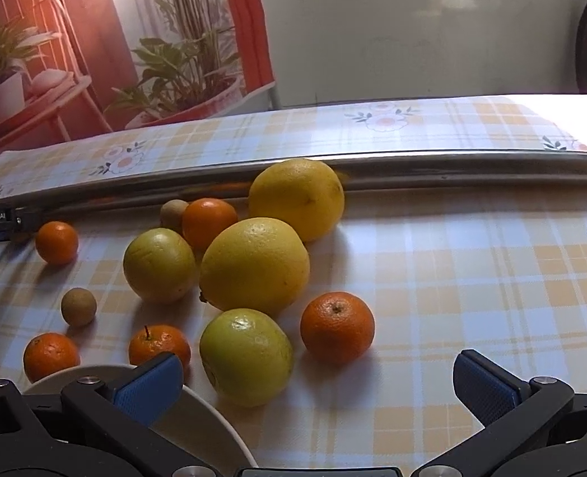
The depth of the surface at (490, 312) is 9 inches.
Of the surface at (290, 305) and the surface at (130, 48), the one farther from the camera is the surface at (130, 48).
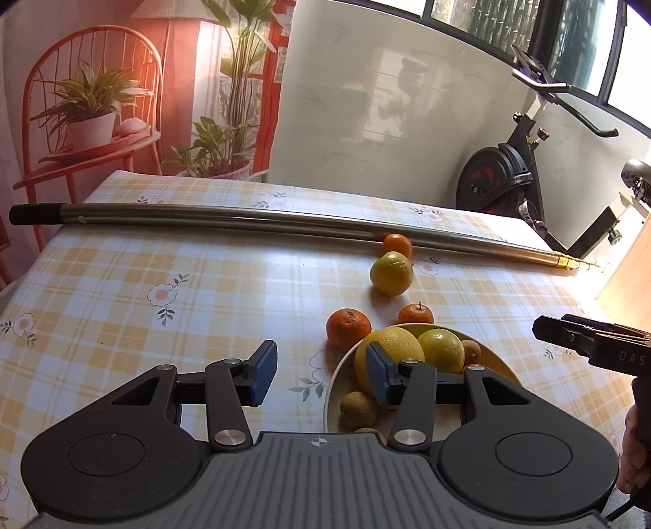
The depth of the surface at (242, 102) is 36 inches.
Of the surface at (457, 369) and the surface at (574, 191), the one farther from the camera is the surface at (574, 191).
